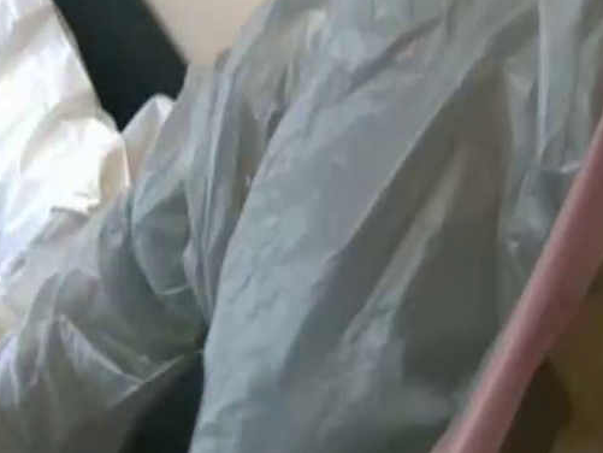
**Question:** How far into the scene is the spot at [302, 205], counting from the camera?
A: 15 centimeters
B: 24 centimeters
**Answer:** A

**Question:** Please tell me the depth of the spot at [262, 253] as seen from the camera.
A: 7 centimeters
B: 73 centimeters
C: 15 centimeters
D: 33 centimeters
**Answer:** C

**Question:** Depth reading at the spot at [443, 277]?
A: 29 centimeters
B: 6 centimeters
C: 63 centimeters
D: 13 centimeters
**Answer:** D

